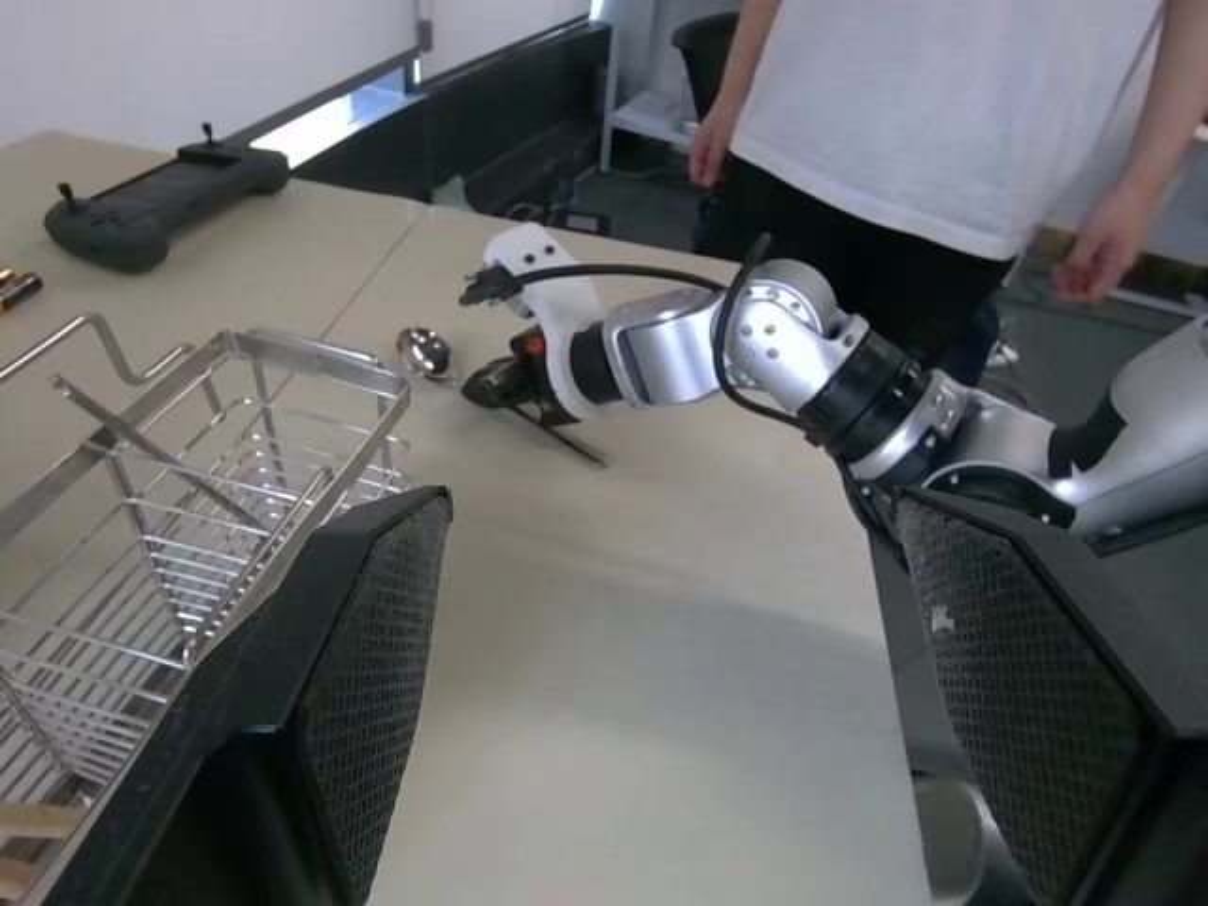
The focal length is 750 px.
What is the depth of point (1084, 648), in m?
0.065
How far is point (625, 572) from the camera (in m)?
0.411
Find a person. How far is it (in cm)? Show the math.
Pixel: (942, 114)
Edges: (699, 184), (1167, 184)
Size in pixels = 1167 - 699 = 468 px
Real size ≈ 52.1 cm
Depth = focal length × real size / size in pixels = 750 × 52.1 / 468 = 83.5 cm
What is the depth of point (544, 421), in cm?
48.1
